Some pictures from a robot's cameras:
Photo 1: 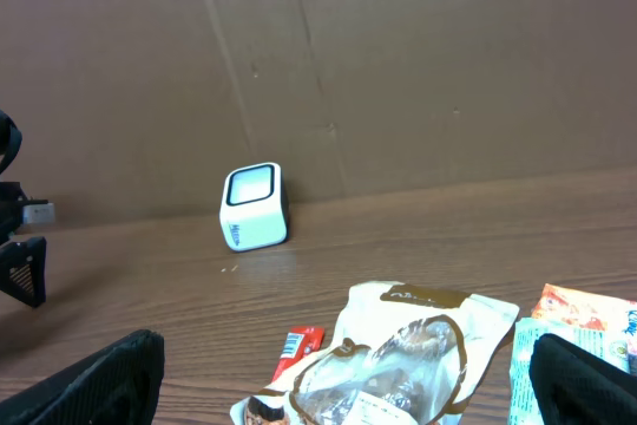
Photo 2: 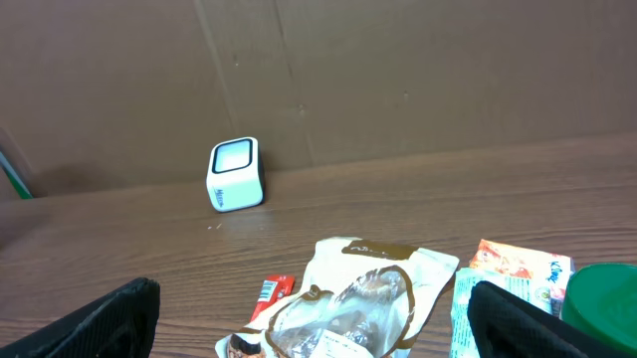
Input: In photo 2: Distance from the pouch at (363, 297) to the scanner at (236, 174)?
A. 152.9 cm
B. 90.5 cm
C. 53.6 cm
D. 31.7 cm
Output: D.
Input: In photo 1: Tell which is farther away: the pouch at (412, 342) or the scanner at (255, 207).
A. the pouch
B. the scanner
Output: B.
